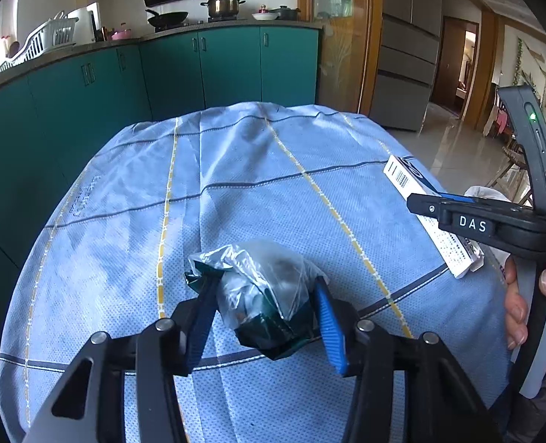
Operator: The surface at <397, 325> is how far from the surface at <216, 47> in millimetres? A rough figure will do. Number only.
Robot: 1706
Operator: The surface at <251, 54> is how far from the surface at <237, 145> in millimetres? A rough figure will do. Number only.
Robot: 1453
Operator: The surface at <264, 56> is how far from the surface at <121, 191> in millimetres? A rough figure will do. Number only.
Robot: 1554
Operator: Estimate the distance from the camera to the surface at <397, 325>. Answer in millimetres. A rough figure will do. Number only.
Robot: 132
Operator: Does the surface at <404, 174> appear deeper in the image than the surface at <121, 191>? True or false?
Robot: False
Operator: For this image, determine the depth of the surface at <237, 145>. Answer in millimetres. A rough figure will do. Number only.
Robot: 288
